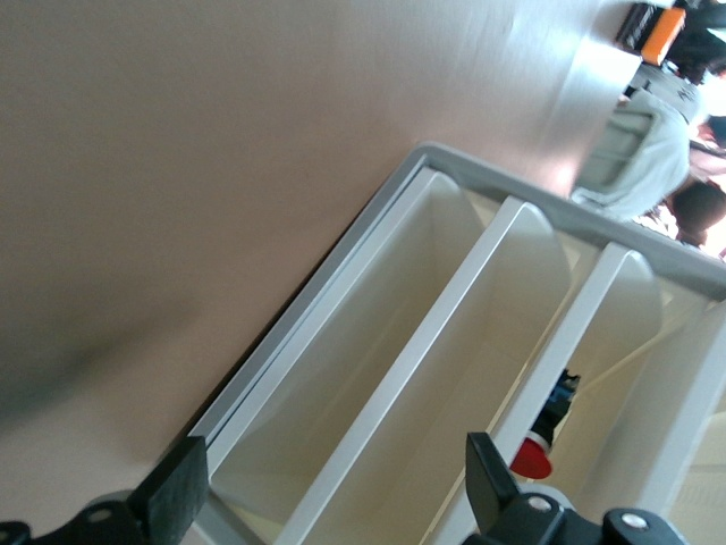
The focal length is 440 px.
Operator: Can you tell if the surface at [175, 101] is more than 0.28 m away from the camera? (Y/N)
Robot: N
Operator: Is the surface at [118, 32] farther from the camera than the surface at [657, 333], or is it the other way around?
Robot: The surface at [657, 333]
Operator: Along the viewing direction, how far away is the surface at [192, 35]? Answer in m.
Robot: 0.143 m
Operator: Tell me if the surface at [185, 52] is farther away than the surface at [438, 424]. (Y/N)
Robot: N
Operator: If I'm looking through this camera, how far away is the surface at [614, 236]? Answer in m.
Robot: 0.272 m
